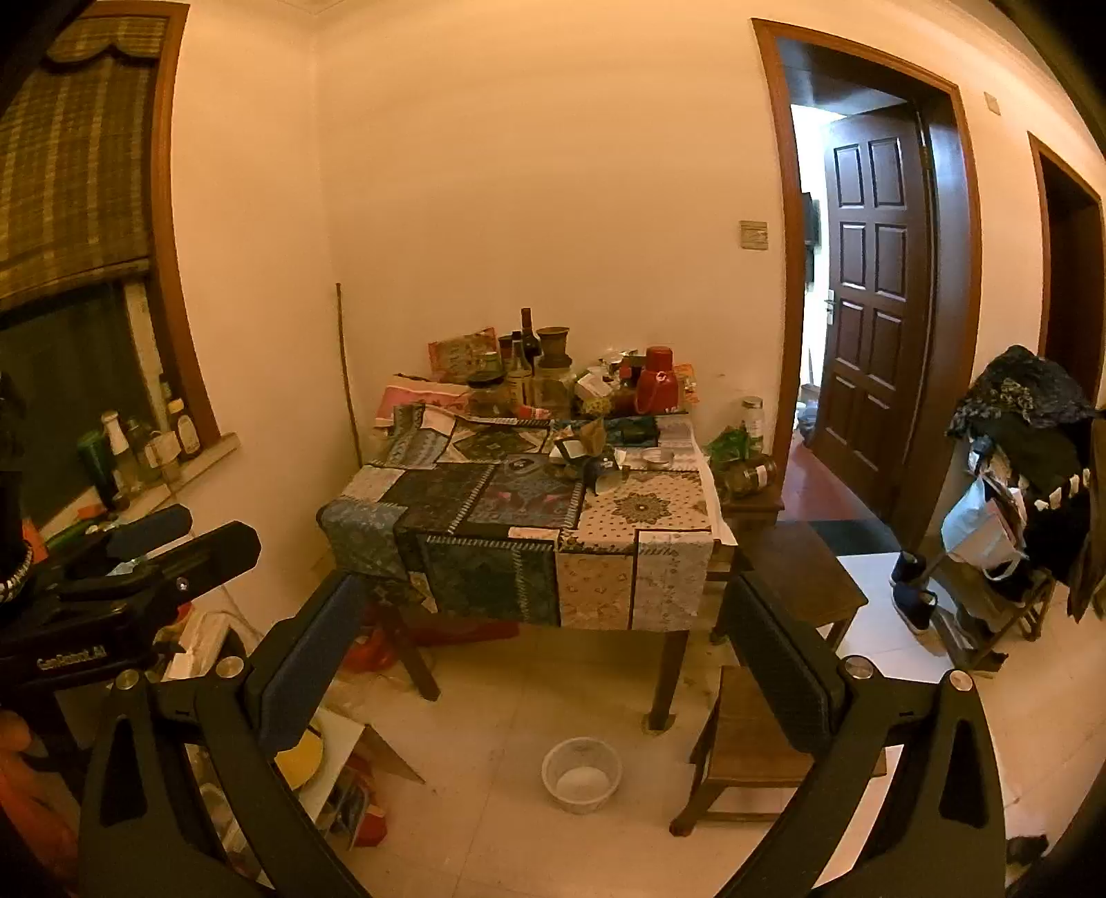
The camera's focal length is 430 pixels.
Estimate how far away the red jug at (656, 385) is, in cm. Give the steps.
Actual size ~ 14.9 cm
Endpoints: (656, 346), (656, 412)
Apparent size = 412 - 346 = 66 px
Distance from the camera = focal length * actual size / apparent size = 430 * 14.9 / 66 = 97.1 cm
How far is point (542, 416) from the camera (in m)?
1.010
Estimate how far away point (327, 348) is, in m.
1.305
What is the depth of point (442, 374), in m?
1.271
